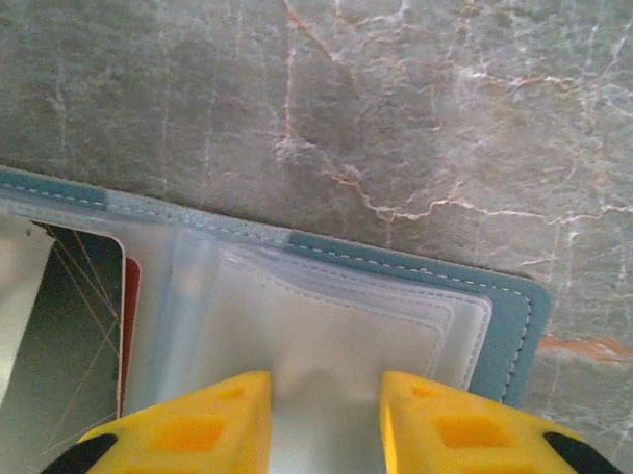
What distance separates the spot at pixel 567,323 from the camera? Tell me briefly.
8.9 centimeters, roughly.
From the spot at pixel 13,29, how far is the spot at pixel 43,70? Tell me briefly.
approx 1.0 centimeters
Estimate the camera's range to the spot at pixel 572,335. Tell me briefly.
It's 9.0 centimeters away.
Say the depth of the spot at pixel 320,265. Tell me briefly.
Close to 9.2 centimeters.
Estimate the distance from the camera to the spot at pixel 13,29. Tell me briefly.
Somewhere near 8.7 centimeters.
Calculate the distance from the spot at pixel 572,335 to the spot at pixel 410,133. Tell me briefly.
I get 5.8 centimeters.
